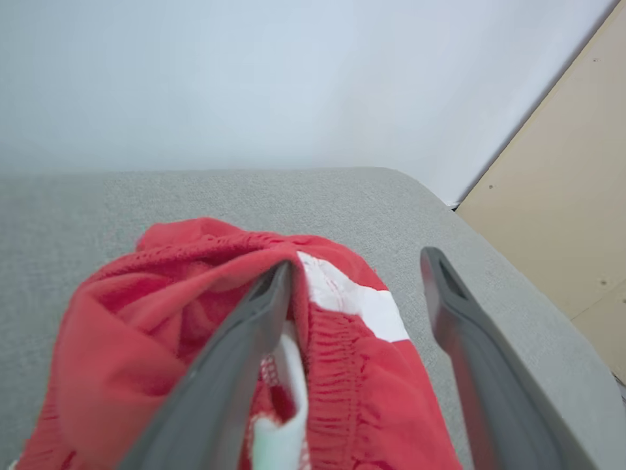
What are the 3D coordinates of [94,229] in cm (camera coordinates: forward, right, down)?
(22.5, -14.3, -0.4)

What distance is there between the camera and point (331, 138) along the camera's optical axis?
1.878 feet

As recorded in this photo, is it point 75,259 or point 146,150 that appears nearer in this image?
point 75,259

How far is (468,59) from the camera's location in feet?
2.008

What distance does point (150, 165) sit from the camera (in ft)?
1.411

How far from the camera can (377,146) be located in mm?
657

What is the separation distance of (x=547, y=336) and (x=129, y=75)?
20.99 inches

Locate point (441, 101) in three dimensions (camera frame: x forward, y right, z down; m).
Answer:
(0.663, 0.279, -0.293)

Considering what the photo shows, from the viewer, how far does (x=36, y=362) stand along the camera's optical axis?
15.3 centimetres

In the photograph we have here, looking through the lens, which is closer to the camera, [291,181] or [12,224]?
[12,224]

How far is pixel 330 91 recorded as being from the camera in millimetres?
500

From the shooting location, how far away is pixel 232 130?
45.8 cm

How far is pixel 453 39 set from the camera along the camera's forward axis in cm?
55.8

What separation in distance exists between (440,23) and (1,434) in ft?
2.229

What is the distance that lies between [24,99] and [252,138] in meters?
0.249

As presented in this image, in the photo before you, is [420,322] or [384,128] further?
[384,128]

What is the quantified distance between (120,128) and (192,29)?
136 millimetres
